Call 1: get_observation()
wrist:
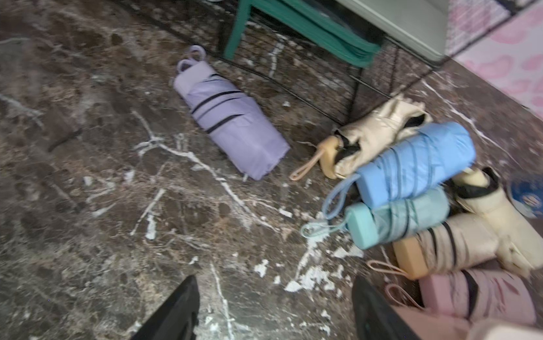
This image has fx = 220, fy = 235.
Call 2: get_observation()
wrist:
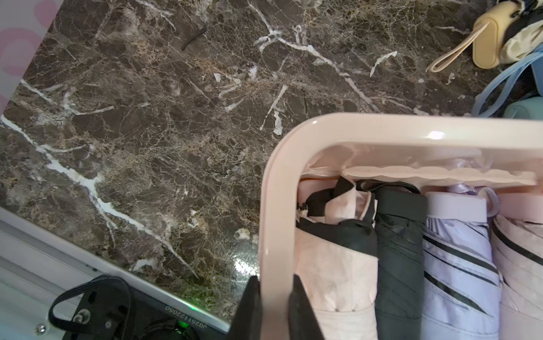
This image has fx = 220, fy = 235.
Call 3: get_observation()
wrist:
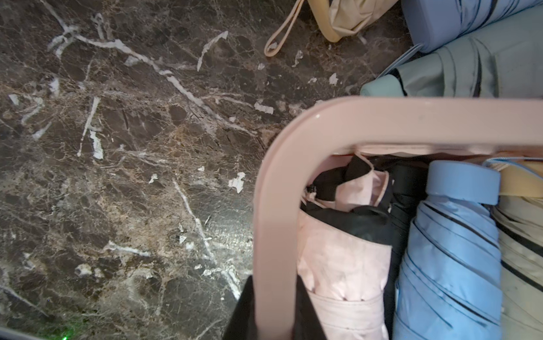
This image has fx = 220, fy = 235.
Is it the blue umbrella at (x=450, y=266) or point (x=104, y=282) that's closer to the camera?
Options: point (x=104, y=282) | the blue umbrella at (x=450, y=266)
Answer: the blue umbrella at (x=450, y=266)
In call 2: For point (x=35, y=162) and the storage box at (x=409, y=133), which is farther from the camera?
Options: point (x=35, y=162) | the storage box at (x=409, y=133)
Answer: point (x=35, y=162)
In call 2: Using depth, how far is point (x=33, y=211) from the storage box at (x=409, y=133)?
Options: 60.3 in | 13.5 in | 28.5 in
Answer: 13.5 in
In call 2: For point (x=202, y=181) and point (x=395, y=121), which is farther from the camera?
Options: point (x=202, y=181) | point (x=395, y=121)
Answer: point (x=202, y=181)
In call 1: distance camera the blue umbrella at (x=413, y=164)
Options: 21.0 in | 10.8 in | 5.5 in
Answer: 10.8 in
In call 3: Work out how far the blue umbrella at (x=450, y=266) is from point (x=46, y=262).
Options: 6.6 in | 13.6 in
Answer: 13.6 in
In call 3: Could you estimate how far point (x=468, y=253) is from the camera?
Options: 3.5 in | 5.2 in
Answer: 5.2 in
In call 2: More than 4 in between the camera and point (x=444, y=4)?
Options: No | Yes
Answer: Yes
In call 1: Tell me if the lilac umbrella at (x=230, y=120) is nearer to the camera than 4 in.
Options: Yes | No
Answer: No
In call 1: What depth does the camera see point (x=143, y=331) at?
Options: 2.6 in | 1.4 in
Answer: 2.6 in
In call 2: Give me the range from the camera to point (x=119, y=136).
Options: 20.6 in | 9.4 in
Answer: 9.4 in
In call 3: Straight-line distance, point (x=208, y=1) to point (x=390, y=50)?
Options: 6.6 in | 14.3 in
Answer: 6.6 in
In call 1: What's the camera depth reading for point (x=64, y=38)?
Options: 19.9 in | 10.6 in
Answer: 10.6 in
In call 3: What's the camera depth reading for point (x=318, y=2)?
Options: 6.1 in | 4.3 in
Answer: 6.1 in
